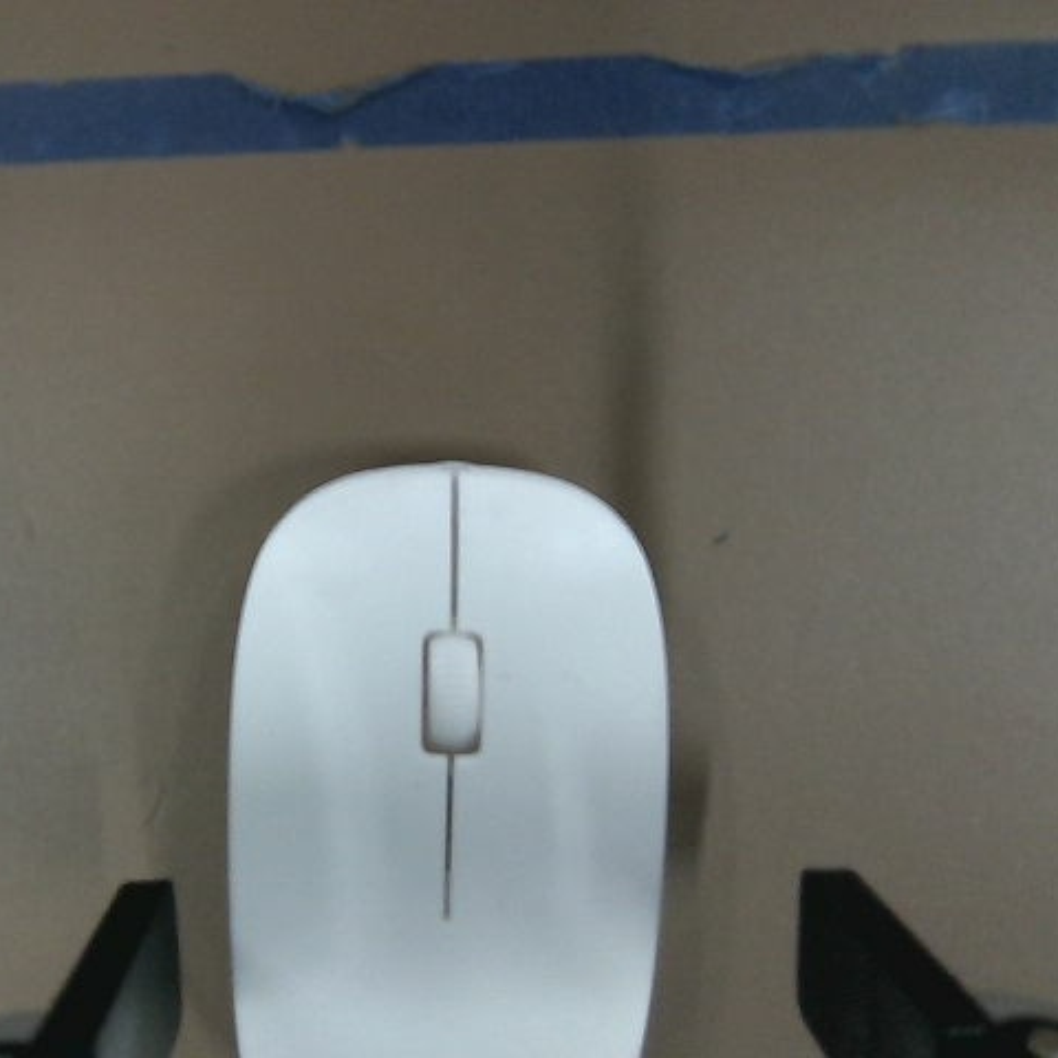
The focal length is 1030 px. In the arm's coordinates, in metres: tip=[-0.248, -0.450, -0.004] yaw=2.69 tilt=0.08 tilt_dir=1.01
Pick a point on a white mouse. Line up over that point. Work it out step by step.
White mouse: pixel (446, 774)
Spot straight below the gripper: (481, 898)
Gap right in the picture ~ -0.005 m
Gap up in the picture ~ 0.029 m
Picture right, in the arm's axes = (cos(yaw), sin(yaw)) = (cos(2.69), sin(2.69)) = (-0.900, 0.436)
Picture up, in the arm's axes = (-sin(yaw), cos(yaw)) = (-0.436, -0.900)
Move = gap right * picture right + gap up * picture up = -0.005 * (-0.900, 0.436) + 0.029 * (-0.436, -0.900) = (-0.008, -0.028) m
New position = tip + move = (-0.248, -0.450) + (-0.008, -0.028) = (-0.256, -0.478) m
Distance to move = sqrt((-0.008)**2 + (-0.028)**2) = 0.029 m
Lined up before the move (within 0.02 m)? 0.029 >= 0.02, so no
